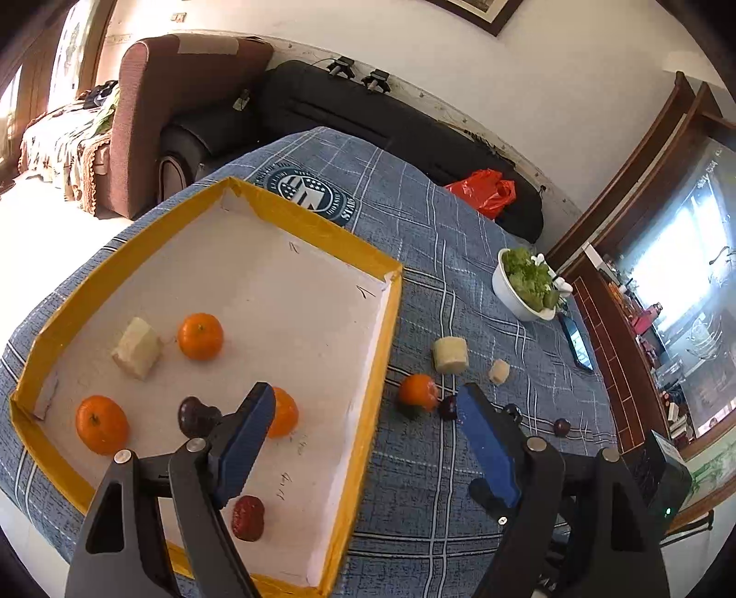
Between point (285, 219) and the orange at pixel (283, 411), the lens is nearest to the orange at pixel (283, 411).
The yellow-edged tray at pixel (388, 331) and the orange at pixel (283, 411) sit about 11.4 cm from each other.
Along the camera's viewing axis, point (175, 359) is 17.1 cm out.
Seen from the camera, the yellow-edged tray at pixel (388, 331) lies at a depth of 24.2 cm.
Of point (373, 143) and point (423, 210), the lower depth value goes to point (423, 210).
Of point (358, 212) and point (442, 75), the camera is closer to point (358, 212).
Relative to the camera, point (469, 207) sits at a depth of 67.1 cm.
